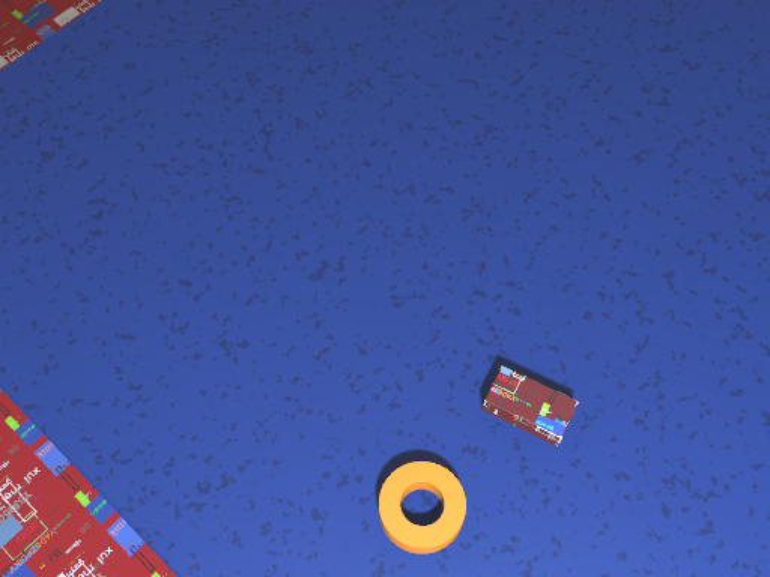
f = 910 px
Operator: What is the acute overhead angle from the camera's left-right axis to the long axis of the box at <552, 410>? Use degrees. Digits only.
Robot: 28
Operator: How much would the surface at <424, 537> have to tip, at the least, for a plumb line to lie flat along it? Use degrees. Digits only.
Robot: 90
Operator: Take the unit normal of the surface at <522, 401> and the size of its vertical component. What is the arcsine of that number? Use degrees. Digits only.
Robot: 90
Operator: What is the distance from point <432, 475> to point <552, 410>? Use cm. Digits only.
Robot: 10.4
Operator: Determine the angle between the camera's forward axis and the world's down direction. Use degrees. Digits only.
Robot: 28
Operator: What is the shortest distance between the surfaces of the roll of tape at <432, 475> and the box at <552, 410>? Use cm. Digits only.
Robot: 6.1
